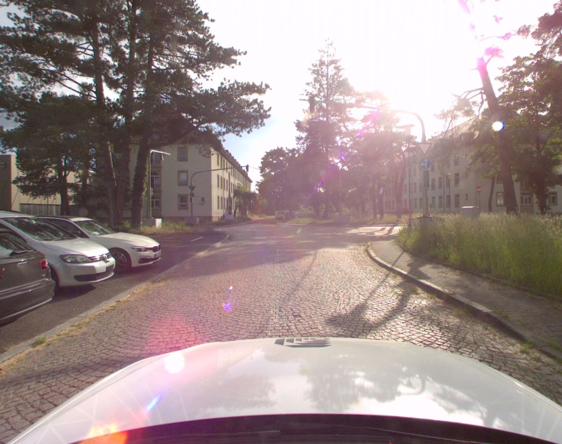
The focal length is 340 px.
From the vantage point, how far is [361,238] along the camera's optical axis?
1917cm

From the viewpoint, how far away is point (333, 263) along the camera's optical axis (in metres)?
10.1

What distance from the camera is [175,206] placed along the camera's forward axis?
5004cm

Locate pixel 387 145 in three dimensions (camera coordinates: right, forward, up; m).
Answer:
(11.18, 34.15, 7.82)

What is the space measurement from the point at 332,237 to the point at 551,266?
14.4 meters

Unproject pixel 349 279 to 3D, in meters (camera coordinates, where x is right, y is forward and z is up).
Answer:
(1.58, 7.68, -1.29)

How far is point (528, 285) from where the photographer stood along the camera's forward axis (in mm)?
5791

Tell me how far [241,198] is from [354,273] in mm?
61369

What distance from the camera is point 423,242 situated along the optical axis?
1084 cm

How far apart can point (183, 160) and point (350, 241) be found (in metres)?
38.0

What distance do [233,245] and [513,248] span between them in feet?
38.4

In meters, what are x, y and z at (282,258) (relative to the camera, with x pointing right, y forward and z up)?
(0.08, 11.08, -1.18)

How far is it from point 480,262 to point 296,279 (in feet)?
13.8

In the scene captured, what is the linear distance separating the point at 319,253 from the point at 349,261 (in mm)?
2119

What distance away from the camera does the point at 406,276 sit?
7.77 metres

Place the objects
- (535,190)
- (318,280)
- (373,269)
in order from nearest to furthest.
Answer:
(318,280), (373,269), (535,190)

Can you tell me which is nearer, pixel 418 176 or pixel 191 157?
pixel 191 157

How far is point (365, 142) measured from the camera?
39.2 metres

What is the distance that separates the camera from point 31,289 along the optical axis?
179 inches

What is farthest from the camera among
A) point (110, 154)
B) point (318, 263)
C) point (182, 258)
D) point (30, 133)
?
point (110, 154)

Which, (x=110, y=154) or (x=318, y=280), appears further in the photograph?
(x=110, y=154)

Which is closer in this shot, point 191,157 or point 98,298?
point 98,298

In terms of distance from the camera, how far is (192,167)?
49.8 m
